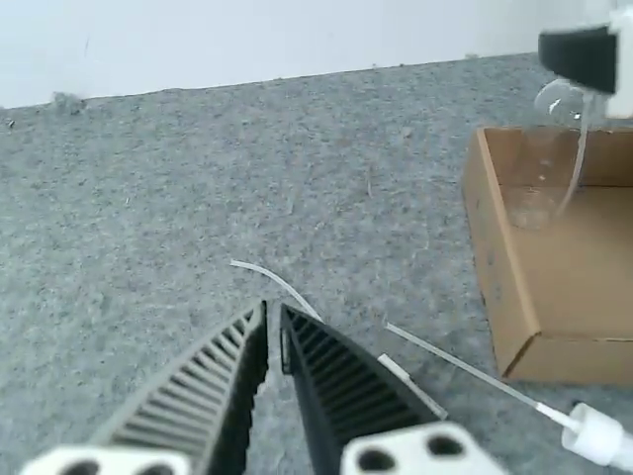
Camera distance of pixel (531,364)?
214 mm
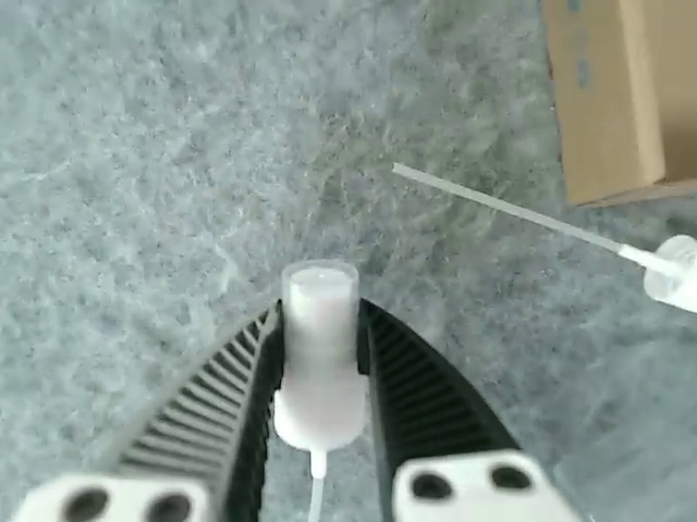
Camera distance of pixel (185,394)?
97 mm
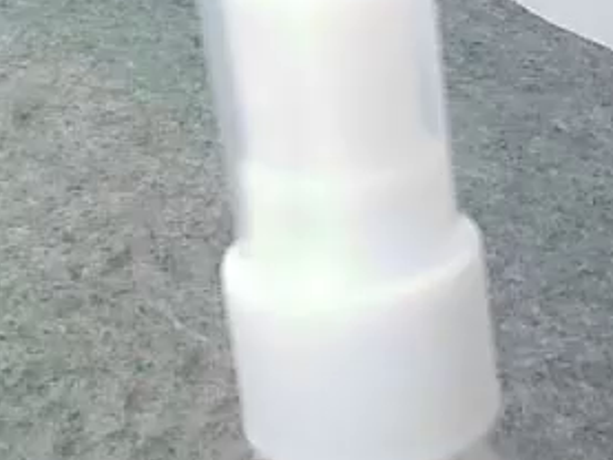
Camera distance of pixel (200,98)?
468 mm
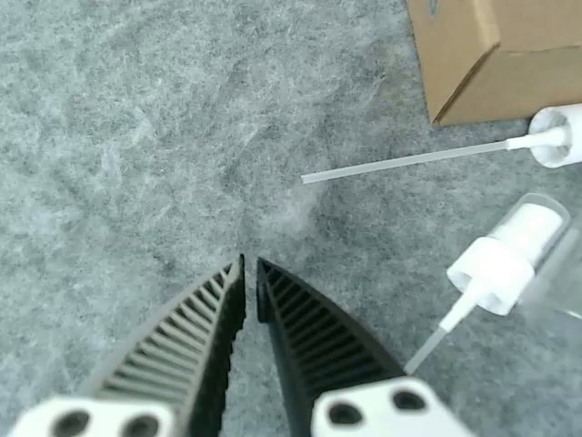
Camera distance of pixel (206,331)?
100 mm
